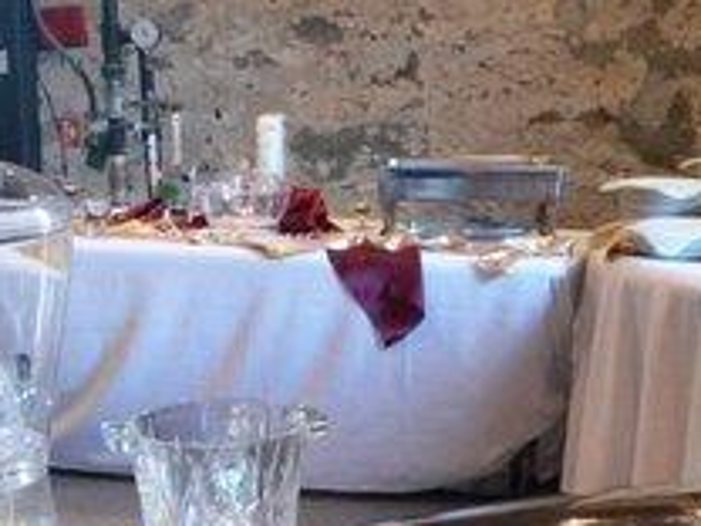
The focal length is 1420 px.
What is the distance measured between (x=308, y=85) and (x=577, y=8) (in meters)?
0.78

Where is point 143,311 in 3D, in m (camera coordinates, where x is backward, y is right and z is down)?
(-3.06, -0.43, 0.11)

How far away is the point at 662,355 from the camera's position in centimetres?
261

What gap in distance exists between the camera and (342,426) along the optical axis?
10.1 ft

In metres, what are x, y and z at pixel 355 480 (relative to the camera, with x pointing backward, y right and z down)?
(-3.11, 0.01, 0.48)

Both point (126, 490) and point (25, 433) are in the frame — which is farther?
point (126, 490)

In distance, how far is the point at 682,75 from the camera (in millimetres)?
3805

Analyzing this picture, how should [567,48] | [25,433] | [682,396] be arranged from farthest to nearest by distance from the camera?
[567,48] > [682,396] > [25,433]

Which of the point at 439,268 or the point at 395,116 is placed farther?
the point at 395,116

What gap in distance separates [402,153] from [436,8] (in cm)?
41

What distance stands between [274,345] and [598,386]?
2.28ft

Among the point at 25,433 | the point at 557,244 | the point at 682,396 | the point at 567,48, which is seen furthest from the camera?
the point at 567,48

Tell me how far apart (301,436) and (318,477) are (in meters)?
2.07

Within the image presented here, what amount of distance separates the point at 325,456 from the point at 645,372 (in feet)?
2.60

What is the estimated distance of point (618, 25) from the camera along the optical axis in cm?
382

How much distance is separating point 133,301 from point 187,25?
4.04 feet

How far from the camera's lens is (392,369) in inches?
119

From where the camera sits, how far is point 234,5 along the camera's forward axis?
4015 mm

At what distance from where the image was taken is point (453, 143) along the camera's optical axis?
398 centimetres

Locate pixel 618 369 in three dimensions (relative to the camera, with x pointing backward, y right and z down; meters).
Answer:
(-2.74, 0.53, 0.21)

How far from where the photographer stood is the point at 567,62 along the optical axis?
3.87m

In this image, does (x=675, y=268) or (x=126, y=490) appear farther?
(x=126, y=490)

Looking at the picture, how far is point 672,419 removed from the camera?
261 centimetres
